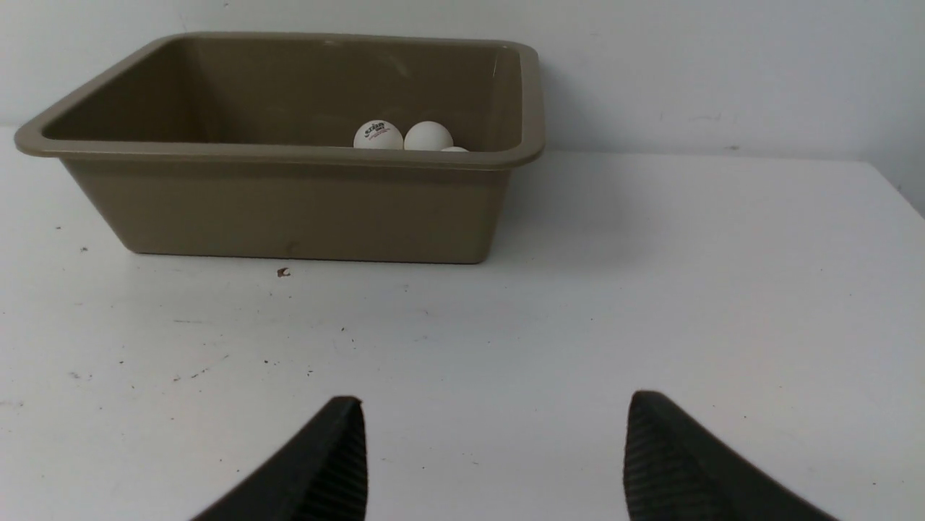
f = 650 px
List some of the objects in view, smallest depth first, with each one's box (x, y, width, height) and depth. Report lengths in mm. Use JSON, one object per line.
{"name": "brown plastic bin", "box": [15, 33, 530, 230], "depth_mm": 393}
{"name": "white ping pong ball", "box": [353, 120, 51, 30], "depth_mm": 506}
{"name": "white ping pong ball", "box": [404, 121, 50, 30], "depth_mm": 506}

